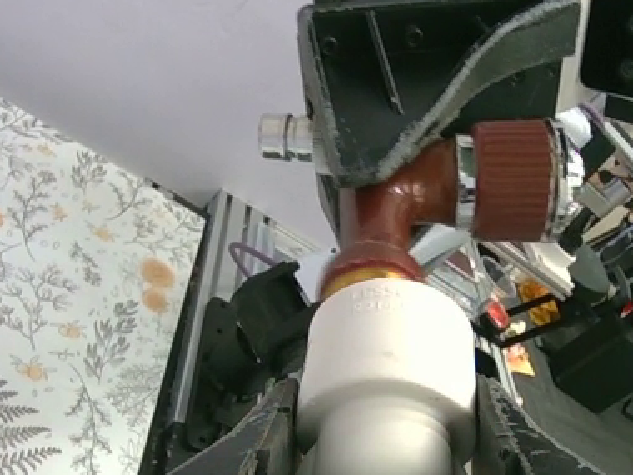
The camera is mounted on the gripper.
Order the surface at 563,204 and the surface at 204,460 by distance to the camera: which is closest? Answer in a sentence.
In the comparison between the surface at 563,204 and the surface at 204,460, the closer to the camera is the surface at 204,460.
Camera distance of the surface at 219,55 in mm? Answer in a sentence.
From the lens, the surface at 219,55 is about 797mm away.
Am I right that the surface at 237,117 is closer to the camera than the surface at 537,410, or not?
yes
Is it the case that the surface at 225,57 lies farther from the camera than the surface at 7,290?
yes
